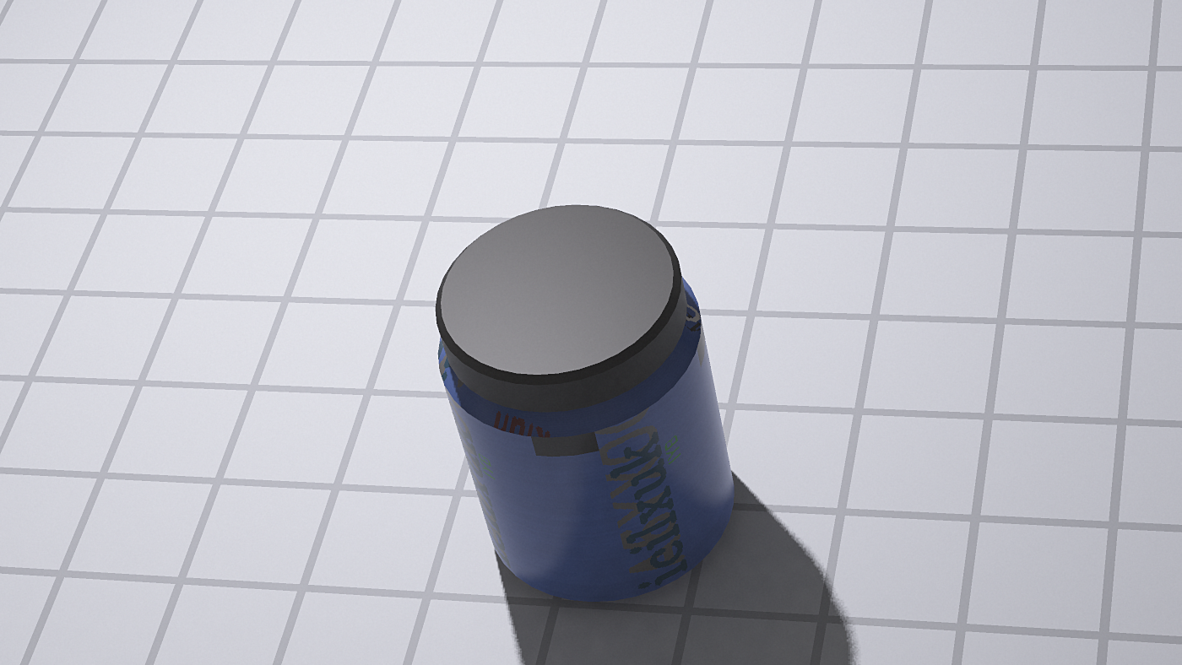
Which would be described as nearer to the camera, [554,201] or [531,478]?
[531,478]

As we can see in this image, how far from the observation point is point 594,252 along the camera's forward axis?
738mm

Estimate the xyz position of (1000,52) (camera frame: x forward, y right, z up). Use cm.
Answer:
(91.7, 14.2, 9.7)

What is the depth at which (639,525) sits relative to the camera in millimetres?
751

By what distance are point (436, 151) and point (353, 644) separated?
0.701 feet

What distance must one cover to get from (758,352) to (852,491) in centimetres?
6.6

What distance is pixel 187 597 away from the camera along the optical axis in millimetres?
808

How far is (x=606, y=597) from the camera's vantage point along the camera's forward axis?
2.529 feet

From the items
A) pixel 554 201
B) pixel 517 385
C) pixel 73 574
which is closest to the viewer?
pixel 517 385

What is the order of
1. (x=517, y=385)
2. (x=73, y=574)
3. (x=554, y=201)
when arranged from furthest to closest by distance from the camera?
(x=554, y=201), (x=73, y=574), (x=517, y=385)

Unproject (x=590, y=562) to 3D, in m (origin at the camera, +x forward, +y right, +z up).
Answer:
(0.760, 0.000, -0.066)

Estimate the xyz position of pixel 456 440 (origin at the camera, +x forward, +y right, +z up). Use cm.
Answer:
(83.4, -4.2, -3.4)

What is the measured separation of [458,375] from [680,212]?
0.587 feet

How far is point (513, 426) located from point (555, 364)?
0.079 ft

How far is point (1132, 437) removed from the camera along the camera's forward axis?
790 mm

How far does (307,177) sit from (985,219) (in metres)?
0.239

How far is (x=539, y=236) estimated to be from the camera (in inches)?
29.39

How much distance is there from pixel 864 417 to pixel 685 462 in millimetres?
87

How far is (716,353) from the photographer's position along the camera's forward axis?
841 mm

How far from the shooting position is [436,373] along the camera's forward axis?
2.807 ft

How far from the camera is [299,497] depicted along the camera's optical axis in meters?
0.828

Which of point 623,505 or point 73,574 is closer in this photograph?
point 623,505
